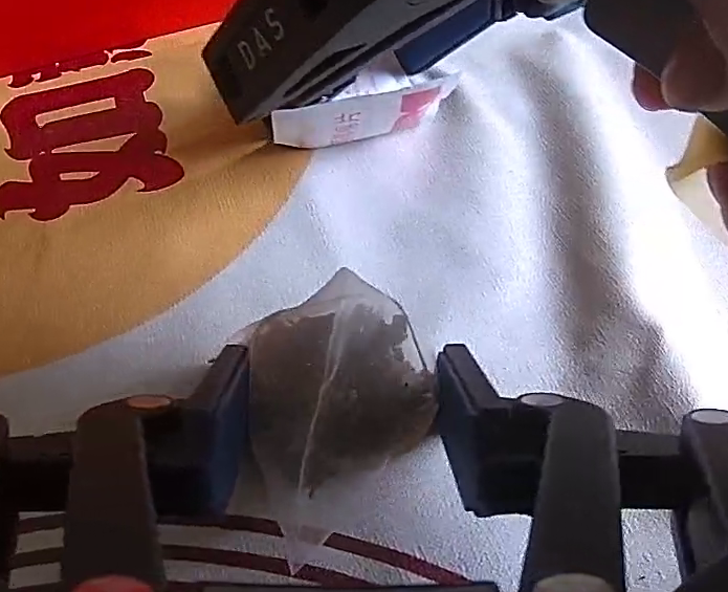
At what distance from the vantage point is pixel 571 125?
8.96 inches

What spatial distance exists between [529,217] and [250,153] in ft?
0.262

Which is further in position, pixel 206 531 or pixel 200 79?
pixel 200 79

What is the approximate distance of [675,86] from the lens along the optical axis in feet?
0.357

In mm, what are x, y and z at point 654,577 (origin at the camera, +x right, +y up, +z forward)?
(55, -55, 136)

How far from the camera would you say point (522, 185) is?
0.211 m

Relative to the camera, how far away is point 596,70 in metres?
0.247

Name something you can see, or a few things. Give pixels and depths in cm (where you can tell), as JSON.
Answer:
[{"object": "sachet", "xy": [352, 116], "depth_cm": 20.9}, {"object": "mesh tea bag", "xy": [339, 386]}]

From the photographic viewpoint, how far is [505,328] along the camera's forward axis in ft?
0.593

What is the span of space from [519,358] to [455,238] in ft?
0.128

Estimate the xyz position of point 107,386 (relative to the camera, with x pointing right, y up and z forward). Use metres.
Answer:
(-0.056, -0.021, 0.166)

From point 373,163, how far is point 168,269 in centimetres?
6.4

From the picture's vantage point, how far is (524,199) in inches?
8.16

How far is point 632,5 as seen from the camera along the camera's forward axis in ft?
0.389

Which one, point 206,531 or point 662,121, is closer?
point 206,531

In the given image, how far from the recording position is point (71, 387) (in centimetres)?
16.6

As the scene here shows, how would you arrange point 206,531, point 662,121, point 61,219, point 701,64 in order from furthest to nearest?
point 662,121 > point 61,219 > point 206,531 > point 701,64

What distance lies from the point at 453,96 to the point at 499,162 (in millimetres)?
32
